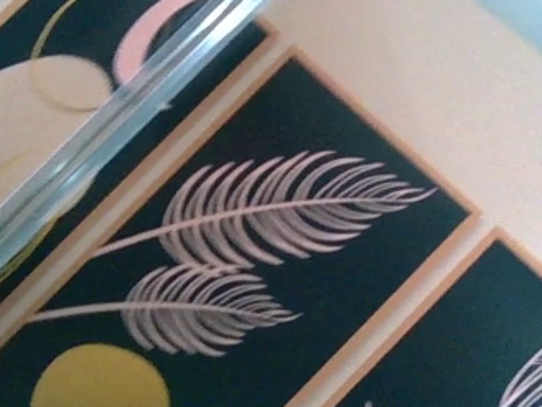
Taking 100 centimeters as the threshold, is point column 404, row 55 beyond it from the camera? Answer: No
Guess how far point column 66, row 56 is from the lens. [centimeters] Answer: Approx. 74.3 centimeters
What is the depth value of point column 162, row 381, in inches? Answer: Approx. 31.4 inches
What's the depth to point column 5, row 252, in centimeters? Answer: Approx. 86.4 centimeters
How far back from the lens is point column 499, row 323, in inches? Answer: Approx. 28.7 inches
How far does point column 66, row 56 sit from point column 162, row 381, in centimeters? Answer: Approx. 39.3 centimeters
